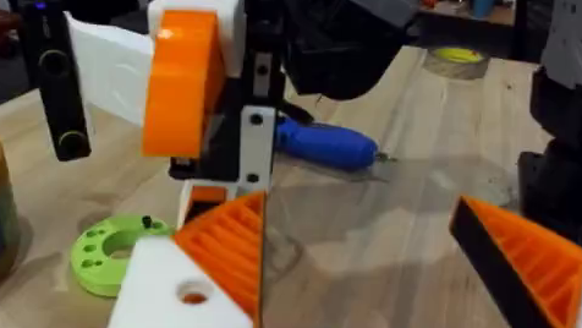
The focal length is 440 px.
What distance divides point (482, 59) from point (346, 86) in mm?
582

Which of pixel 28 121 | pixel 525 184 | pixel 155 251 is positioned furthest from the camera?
pixel 28 121

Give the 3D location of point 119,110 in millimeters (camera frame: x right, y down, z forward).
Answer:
(-117, -36, 294)

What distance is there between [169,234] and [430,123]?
0.424 meters

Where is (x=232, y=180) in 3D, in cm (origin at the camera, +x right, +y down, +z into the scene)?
(-3.5, 1.0, 26.2)

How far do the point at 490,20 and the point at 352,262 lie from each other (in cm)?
184.4

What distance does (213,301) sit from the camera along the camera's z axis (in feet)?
0.435

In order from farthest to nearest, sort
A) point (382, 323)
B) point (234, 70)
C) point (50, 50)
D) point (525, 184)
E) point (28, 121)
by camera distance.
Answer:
point (28, 121) > point (525, 184) > point (382, 323) > point (50, 50) > point (234, 70)

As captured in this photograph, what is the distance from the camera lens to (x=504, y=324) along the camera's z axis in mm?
359

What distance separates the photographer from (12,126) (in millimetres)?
573

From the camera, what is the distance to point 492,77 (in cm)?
82.0

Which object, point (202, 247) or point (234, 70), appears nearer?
point (202, 247)

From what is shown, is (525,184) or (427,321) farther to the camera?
(525,184)

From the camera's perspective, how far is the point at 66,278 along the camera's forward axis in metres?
0.360

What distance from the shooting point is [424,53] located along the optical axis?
0.926 m

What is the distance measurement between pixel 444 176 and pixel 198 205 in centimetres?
36.6

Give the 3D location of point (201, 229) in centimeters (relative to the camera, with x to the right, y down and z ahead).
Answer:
(-3.5, 2.6, 17.2)

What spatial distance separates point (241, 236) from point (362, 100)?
1.858 ft

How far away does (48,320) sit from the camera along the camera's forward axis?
1.062ft

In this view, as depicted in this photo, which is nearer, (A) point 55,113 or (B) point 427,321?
(A) point 55,113

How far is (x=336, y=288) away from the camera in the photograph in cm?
37.7

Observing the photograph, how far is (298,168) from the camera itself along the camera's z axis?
531 mm

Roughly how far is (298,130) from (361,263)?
0.188 m
